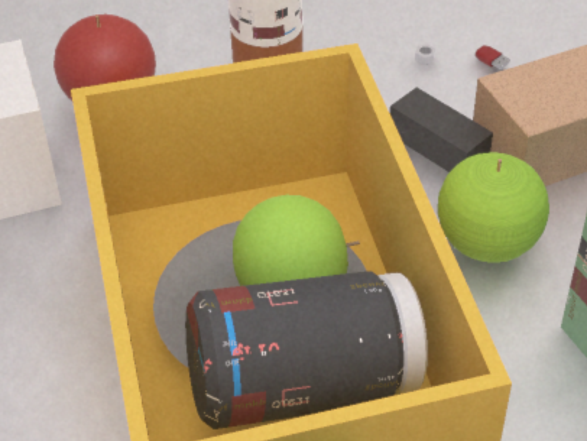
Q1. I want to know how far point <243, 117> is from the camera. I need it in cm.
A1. Seen from the camera, point <243, 117> lies at a depth of 83.3 centimeters.

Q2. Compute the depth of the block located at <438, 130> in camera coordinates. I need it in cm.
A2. The camera's distance to the block located at <438, 130> comes out to 88.8 centimeters.

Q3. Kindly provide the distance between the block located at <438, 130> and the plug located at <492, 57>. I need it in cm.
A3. Measured in 3D, the distance from the block located at <438, 130> to the plug located at <492, 57> is 12.9 centimeters.

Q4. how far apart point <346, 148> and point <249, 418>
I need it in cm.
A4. The estimated distance from point <249, 418> to point <346, 148> is 26.9 centimeters.

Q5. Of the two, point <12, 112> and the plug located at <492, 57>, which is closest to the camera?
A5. Between the plug located at <492, 57> and point <12, 112>, the nearer to the camera turns out to be point <12, 112>.

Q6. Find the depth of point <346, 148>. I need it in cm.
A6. Measured from the camera, point <346, 148> is 87.9 centimeters away.

